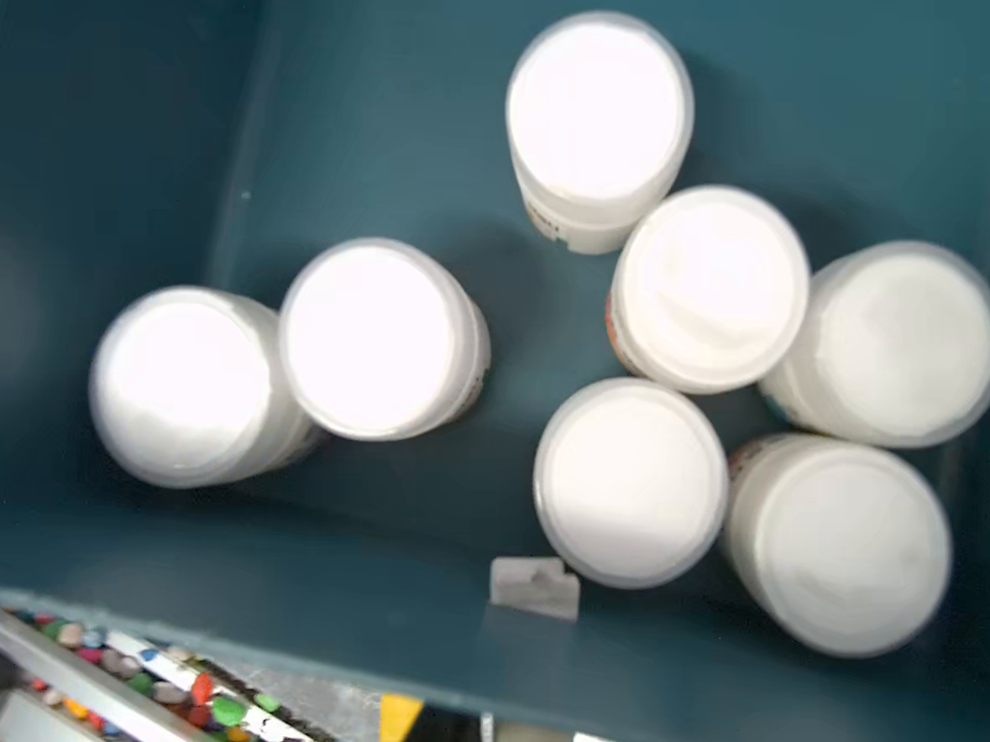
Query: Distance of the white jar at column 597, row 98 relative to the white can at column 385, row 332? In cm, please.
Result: About 5.4 centimeters, straight-line.
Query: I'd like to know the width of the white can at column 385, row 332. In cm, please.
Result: 3.4 centimeters
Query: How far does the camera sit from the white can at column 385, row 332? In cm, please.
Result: The depth is 9.9 centimeters.
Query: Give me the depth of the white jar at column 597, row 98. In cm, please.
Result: Estimated at 10.0 centimeters.
